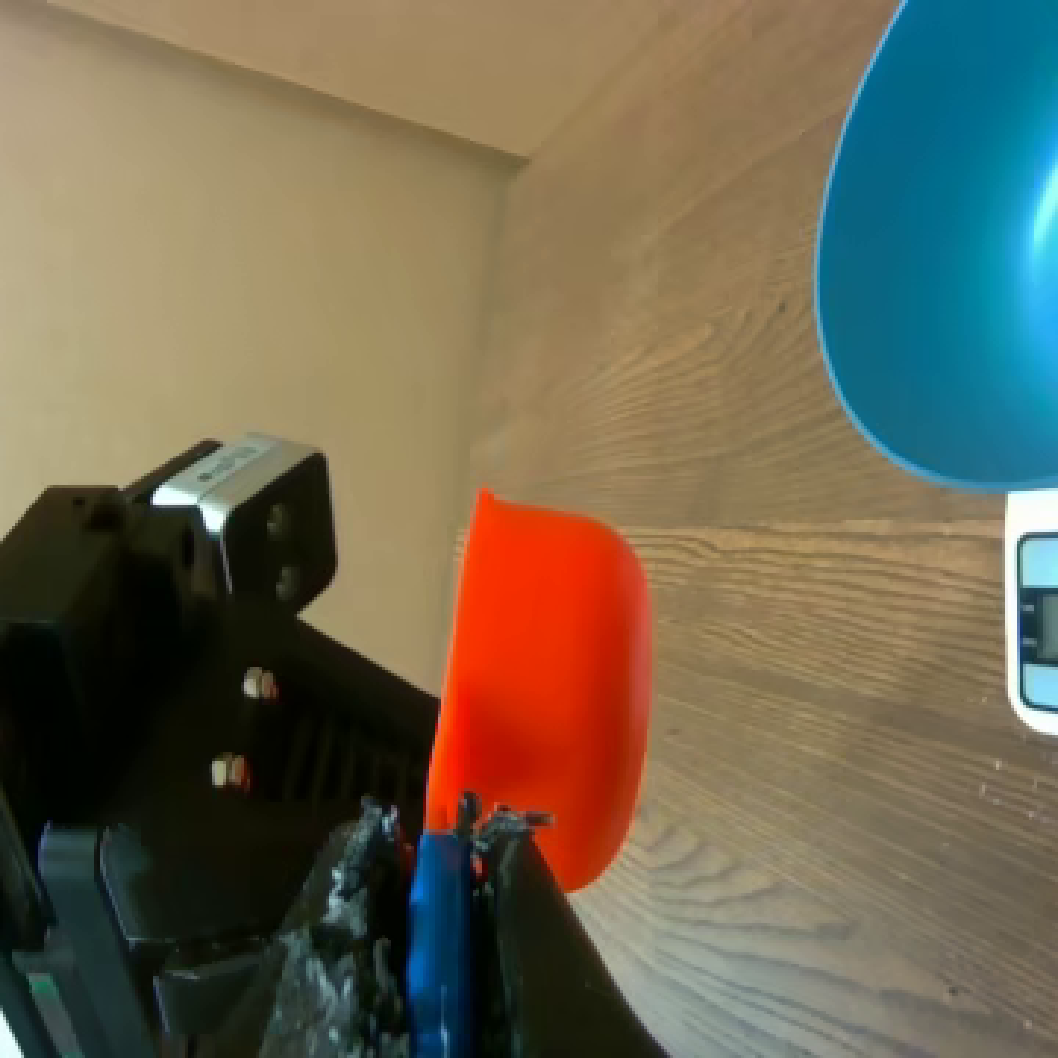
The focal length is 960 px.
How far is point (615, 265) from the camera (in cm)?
70.6
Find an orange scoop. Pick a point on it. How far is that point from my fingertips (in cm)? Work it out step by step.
Where the fingertips would meet: at (461, 875), depth ≈ 9.5 cm
Orange scoop: at (551, 633), depth ≈ 13.6 cm
Ahead = object depth − fingertip depth = 13.6 − 9.5 = 4.1 cm
Right of the fingertips ≈ 1.3 cm
Down from the fingertips ≈ -1.9 cm
Distance = √(ahead² + right² + down²) = √(4.1² + 1.3² + (-1.9)²) = 4.7 cm
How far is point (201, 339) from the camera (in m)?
0.910
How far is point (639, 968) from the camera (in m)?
0.520
